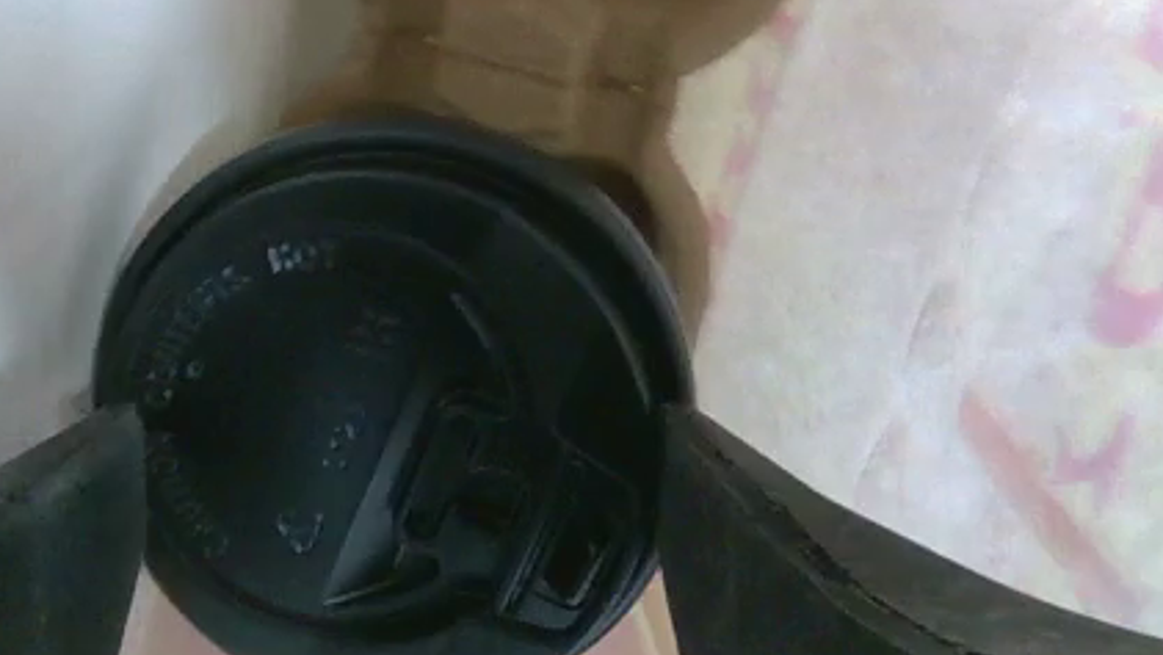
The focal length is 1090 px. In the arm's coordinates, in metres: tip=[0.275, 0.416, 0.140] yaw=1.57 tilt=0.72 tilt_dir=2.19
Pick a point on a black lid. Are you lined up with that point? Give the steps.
Black lid: pixel (396, 352)
Spot straight below the gripper: (393, 432)
Gap right in the picture ≈ -0.005 m
Gap up in the picture ≈ 0.018 m
Picture right, in the arm's axes = (cos(yaw), sin(yaw)) = (cos(1.57), sin(1.57)) = (0.001, 1.000)
Picture up, in the arm's axes = (-sin(yaw), cos(yaw)) = (-1.000, 0.001)
Move = gap right × picture right + gap up × picture up = -0.005 × (0.001, 1.000) + 0.018 × (-1.000, 0.001) = (-0.018, -0.005) m
Goal = tip + move = (0.275, 0.416) + (-0.018, -0.005) = (0.257, 0.411) m
Distance to move = √((-0.018)² + (-0.005)²) = 0.019 m
Lined up (within 0.02 m)? 0.019 < 0.02, so yes
